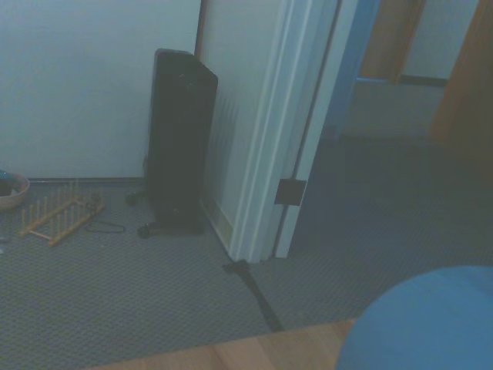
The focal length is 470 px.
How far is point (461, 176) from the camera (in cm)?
318.0
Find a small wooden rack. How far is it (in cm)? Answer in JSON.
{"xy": [64, 210], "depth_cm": 195.2}
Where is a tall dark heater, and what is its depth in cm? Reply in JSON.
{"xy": [183, 85], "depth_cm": 165.8}
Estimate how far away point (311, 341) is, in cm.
39.8
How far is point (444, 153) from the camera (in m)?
3.58
